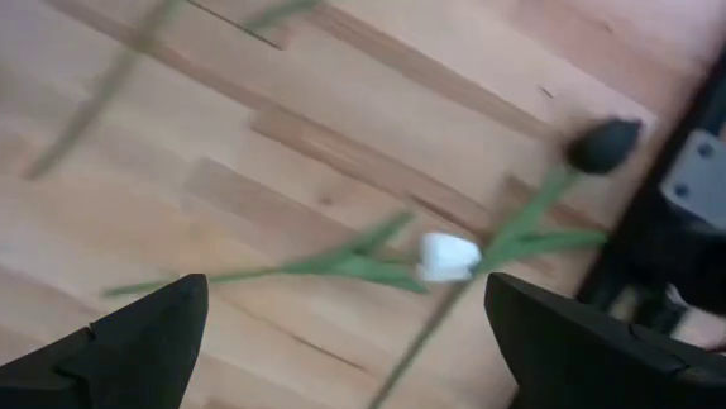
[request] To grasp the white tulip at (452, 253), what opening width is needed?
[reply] 46mm
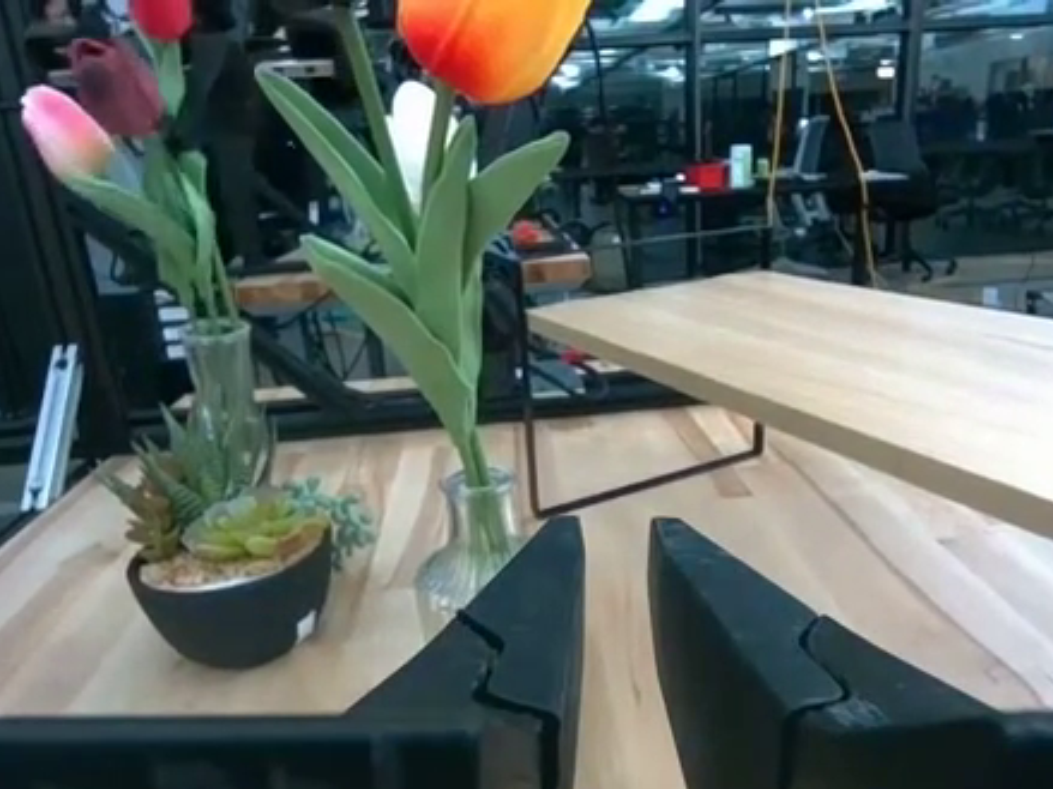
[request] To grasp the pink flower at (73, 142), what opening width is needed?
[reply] 30mm
